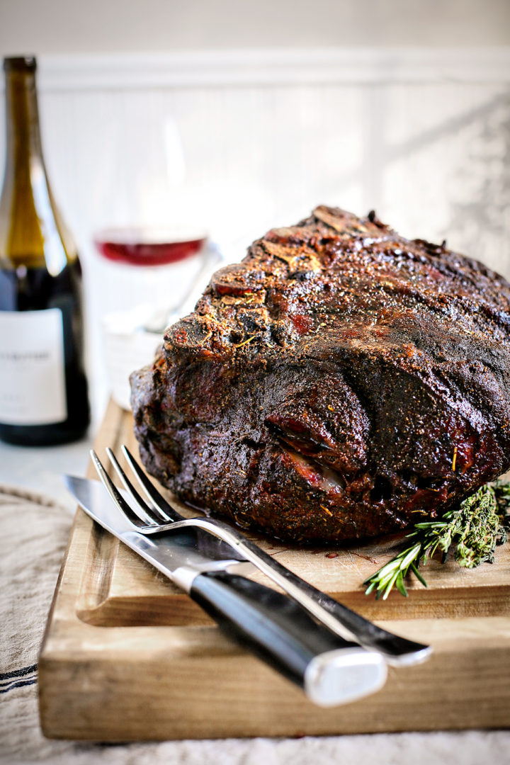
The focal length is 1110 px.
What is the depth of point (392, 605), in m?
0.65
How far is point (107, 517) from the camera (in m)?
0.70
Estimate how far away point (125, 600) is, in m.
0.64
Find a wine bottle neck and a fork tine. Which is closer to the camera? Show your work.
Wine bottle neck: pixel (22, 125), depth: about 101.4 cm
Fork tine: pixel (134, 494), depth: about 71.6 cm
Compare the depths: 71.6 < 101.4
Answer: fork tine
